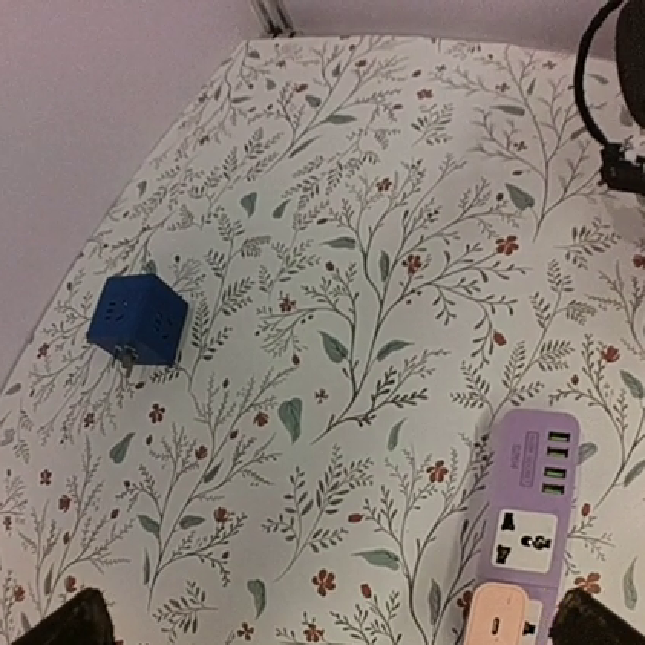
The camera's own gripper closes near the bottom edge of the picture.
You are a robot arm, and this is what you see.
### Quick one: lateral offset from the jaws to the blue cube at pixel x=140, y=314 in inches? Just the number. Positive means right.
-6.0

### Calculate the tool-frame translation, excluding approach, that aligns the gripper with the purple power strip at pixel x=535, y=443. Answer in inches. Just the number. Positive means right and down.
4.7, 3.1

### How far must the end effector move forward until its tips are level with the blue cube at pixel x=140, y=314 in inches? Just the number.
12.3

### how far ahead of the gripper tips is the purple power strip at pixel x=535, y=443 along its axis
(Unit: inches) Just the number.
7.1

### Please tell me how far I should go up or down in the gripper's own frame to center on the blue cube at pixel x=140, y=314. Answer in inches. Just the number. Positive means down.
1.9

